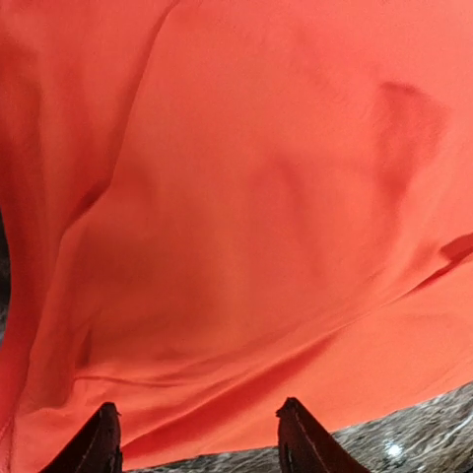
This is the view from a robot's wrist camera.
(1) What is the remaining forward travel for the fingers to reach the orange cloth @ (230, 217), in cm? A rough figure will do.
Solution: 6 cm.
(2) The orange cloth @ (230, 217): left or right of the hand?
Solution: I'm going with right.
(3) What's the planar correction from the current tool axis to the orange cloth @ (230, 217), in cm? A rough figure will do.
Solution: Move the gripper 1 cm right and 4 cm up.
